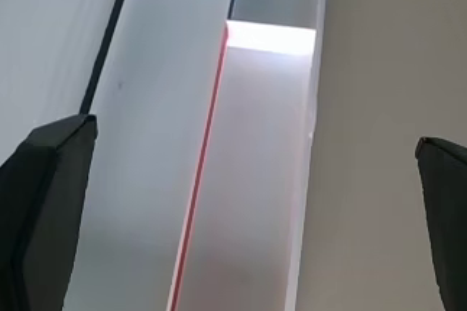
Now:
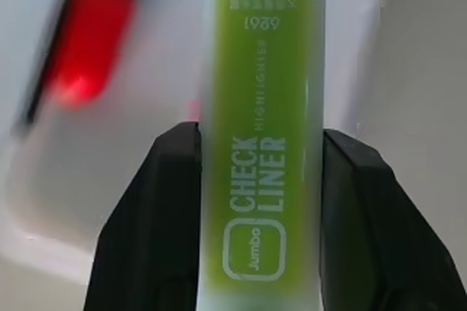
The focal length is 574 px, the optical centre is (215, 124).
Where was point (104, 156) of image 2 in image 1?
[132, 281]
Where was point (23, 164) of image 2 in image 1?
hidden
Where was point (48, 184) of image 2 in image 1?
out of view
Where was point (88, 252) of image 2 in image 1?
out of view
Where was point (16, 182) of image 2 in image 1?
out of view
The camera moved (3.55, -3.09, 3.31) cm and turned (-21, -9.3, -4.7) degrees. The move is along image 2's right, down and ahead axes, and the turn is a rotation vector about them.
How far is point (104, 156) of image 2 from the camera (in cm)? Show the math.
Same point in image 1: (132, 281)
Lens distortion: small
Corrected for the turn = (132, 281) rotated by (21, 9.3, 4.7) degrees = (224, 63)
Shift in x = 224 − 104 = 120 px
Pixels from centre = 224 − 215 = 9 px
Depth = (focal length × move right − pixels from centre × move ahead) ÷ shift = (574 × 3.55 − 9 × 3.31) ÷ 120 = (2037.7 − 29.79) ÷ 120 = 2007.91 ÷ 120 = 16.7 cm
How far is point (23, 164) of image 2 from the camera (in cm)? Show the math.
Same point in image 1: hidden, so can't triangulate
Estimated depth ≈ 17.0 cm
